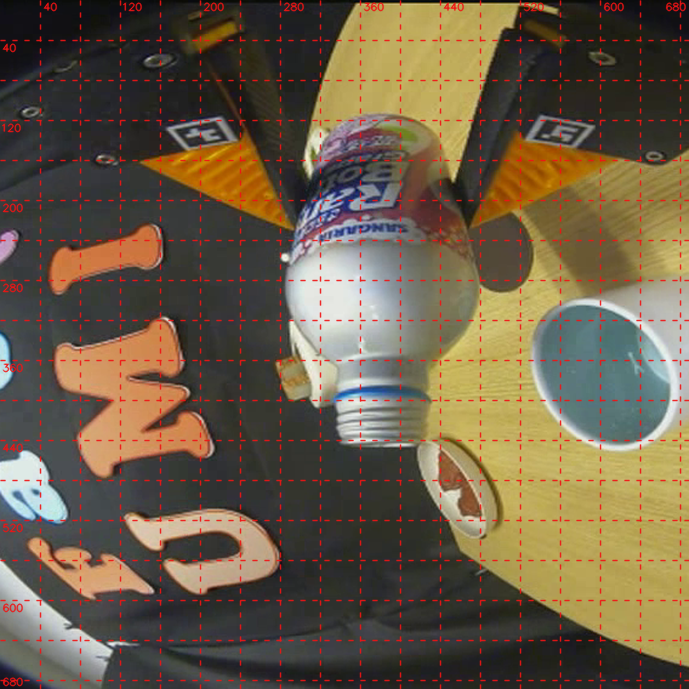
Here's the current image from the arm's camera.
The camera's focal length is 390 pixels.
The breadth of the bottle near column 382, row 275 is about 2.3 inches.
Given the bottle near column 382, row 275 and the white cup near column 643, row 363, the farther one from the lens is the white cup.
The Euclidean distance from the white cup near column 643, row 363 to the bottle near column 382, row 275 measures 7.1 inches.
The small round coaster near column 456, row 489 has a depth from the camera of 24.8 inches.
